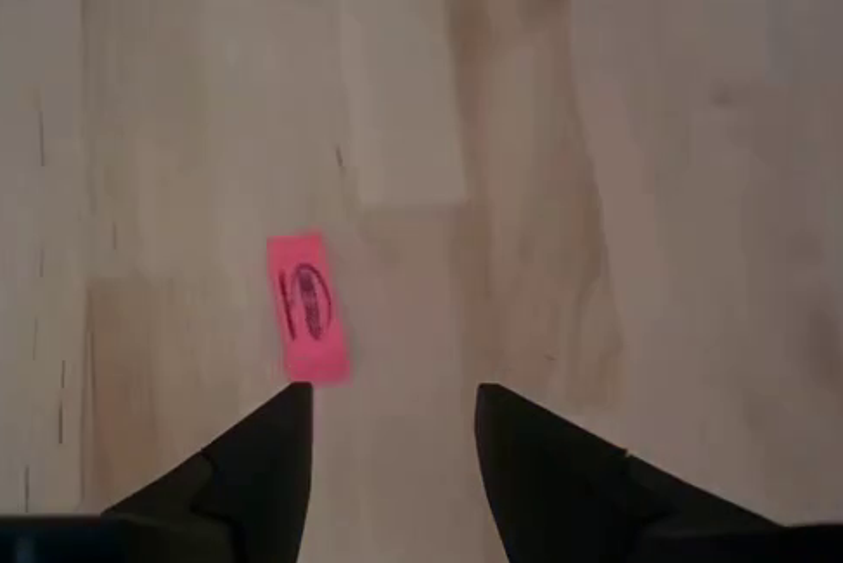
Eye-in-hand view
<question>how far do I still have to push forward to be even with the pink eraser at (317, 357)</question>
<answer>8.0 cm</answer>
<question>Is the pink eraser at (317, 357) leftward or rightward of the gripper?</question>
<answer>Left</answer>
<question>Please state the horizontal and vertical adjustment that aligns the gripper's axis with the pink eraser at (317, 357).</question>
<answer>Left 2.3 cm, then down 2.3 cm</answer>
